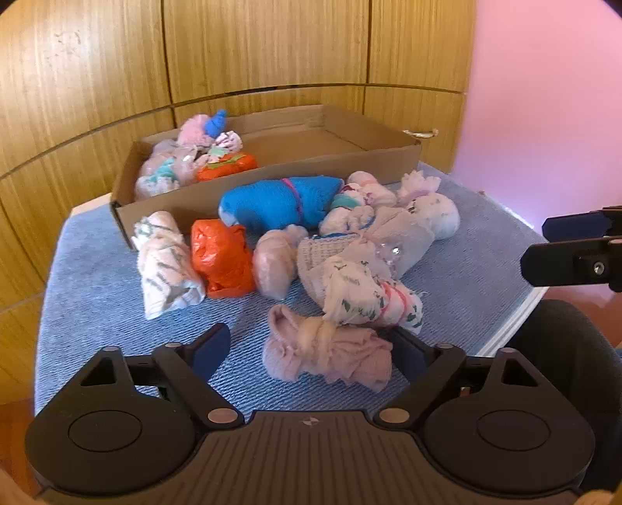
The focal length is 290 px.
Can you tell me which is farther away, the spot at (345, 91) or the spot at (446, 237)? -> spot at (345, 91)
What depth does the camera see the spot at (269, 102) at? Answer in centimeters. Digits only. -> 39.3
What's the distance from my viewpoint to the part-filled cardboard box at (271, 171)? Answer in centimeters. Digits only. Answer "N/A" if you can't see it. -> 23.3
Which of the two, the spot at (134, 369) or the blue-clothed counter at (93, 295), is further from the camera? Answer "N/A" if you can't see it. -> blue-clothed counter at (93, 295)
